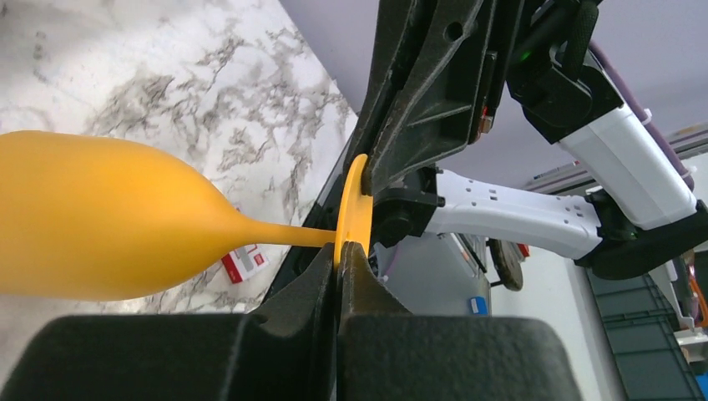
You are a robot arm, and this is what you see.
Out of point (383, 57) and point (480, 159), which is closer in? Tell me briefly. Point (383, 57) is closest.
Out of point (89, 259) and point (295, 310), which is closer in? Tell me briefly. Point (295, 310) is closest.
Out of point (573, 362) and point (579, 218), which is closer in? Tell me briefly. Point (579, 218) is closest.
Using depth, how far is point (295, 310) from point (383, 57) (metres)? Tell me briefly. Best guess: 0.131 m.
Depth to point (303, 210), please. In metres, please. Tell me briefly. The depth is 0.450 m.
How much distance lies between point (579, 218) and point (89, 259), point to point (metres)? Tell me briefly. 0.444 m
